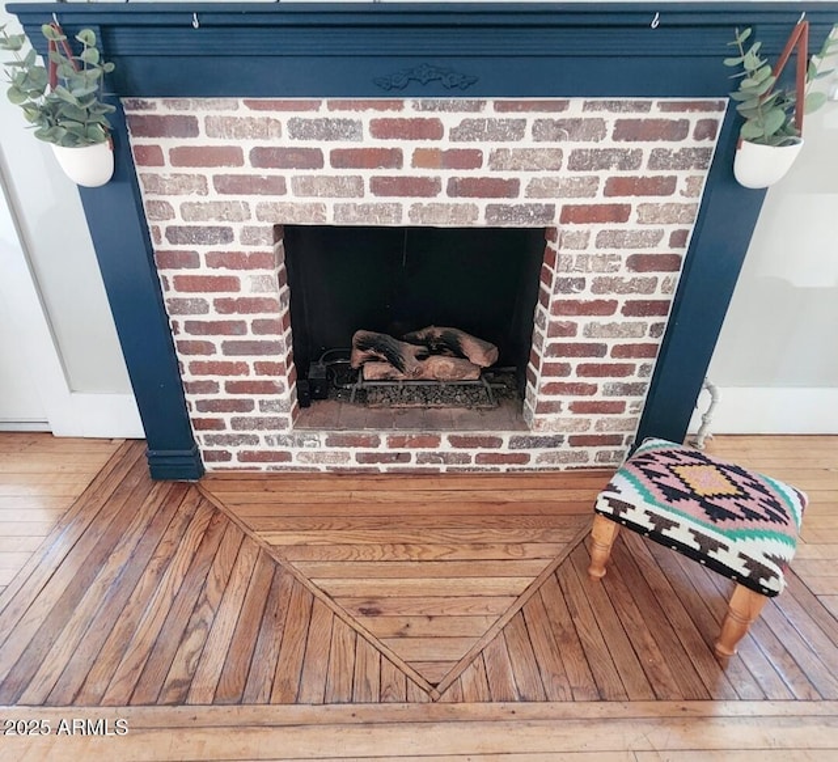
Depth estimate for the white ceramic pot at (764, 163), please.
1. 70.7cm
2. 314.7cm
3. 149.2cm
3.
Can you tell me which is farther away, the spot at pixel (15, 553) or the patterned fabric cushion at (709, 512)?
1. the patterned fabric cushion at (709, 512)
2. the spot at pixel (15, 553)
2.
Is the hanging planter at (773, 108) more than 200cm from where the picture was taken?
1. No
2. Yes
1.
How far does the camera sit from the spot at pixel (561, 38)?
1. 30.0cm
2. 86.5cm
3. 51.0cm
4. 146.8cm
4.
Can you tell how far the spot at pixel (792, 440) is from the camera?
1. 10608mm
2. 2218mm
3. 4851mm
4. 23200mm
2.
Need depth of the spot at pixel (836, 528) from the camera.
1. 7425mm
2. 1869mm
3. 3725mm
2.
